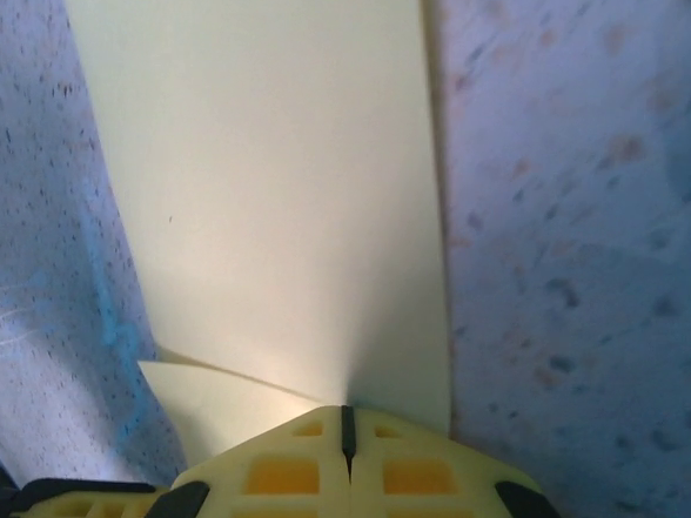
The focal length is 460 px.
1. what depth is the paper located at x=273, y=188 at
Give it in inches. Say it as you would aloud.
four inches
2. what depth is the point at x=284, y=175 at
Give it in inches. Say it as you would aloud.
three inches
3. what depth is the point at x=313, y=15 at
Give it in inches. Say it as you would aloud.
three inches
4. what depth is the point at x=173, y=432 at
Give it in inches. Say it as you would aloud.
six inches
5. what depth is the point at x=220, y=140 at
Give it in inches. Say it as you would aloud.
four inches
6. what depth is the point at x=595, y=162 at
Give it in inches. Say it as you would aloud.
two inches
